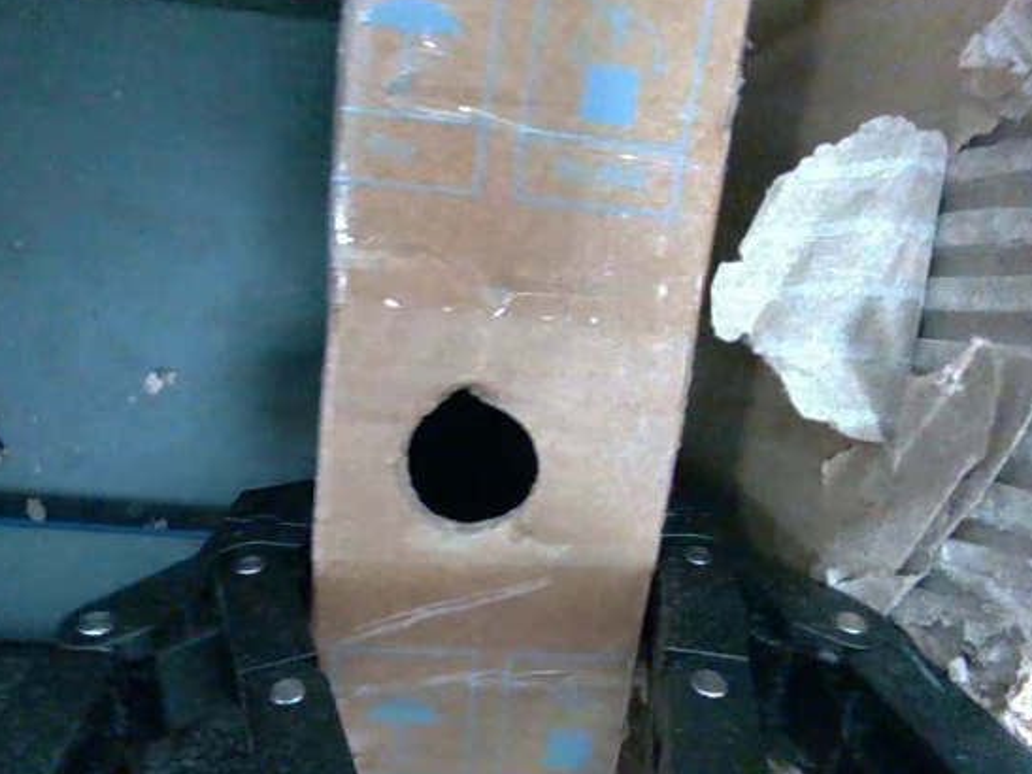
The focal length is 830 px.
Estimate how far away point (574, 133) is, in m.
0.10
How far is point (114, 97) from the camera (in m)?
0.23
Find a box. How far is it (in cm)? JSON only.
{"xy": [540, 87], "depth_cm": 9.7}
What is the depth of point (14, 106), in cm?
22.6
